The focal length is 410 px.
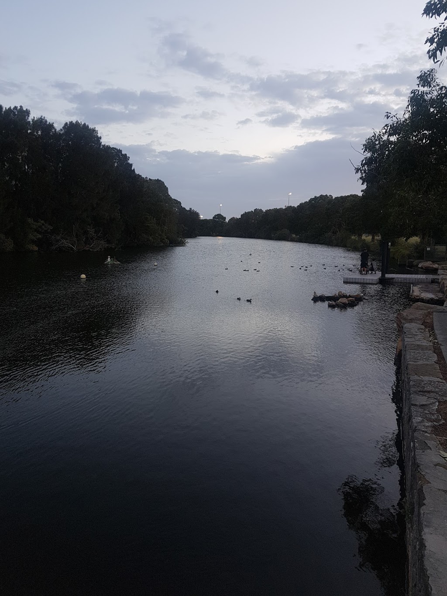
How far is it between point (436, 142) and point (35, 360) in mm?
13536

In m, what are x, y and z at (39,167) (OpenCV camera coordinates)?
(-26.81, -18.96, 60.12)

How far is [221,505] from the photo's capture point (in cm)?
675

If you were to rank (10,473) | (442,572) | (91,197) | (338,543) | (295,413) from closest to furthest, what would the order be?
(442,572) < (338,543) < (10,473) < (295,413) < (91,197)

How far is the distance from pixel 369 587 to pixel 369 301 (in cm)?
2188

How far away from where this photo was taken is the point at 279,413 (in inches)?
398

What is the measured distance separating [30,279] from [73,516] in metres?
29.4

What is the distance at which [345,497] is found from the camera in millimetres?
6926

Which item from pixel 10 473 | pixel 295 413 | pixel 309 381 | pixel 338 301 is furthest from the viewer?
pixel 338 301

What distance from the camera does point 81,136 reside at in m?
64.6

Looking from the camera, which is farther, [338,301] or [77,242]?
[77,242]

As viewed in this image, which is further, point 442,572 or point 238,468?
point 238,468

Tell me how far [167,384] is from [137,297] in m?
15.1

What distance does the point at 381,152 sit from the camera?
12.3 m

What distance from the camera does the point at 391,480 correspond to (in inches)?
291

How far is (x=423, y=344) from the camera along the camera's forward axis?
36.0 feet

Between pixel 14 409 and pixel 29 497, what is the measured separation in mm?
3830

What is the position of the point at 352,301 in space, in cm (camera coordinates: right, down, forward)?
(766, 21, 2458)

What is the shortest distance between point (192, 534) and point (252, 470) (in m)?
1.90

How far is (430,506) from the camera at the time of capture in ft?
14.9

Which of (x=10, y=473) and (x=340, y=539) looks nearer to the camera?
(x=340, y=539)

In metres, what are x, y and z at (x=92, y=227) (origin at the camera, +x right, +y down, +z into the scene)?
(-21.96, -11.81, 69.31)

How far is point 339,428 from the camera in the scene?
9.34m
